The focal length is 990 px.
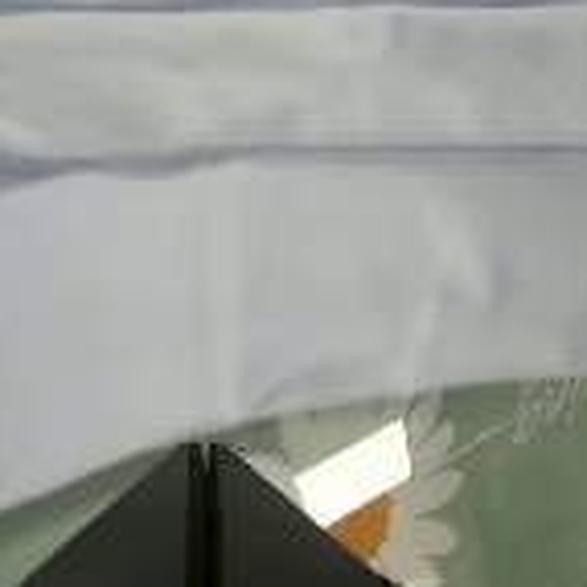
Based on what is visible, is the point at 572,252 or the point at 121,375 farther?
the point at 572,252

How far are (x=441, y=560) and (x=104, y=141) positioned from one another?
0.23m

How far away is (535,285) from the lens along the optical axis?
0.43 metres

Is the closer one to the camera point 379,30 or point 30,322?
point 30,322

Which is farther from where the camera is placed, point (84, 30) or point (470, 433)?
point (470, 433)

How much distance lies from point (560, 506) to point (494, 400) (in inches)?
2.97

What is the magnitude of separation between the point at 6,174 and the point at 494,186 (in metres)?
0.21

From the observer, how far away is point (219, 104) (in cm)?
31.5

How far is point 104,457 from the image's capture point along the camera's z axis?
0.29m

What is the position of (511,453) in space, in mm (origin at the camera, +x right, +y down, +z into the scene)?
(93, 69, 429)

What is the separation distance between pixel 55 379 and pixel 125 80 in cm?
9.1

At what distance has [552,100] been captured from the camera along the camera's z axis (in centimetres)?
42.8

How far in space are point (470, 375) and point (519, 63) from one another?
12.9 cm

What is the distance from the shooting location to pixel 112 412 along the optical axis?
0.966 feet

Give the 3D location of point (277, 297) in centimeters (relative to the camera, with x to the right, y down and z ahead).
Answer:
(-0.6, 0.1, 33.6)

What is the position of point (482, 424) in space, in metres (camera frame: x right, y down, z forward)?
(0.078, 0.055, 0.415)

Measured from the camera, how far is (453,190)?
391mm

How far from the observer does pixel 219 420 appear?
12.71 inches

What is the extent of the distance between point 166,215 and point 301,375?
8.0 centimetres

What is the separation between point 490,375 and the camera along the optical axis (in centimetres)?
41.5

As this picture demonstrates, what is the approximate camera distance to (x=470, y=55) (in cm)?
39.3
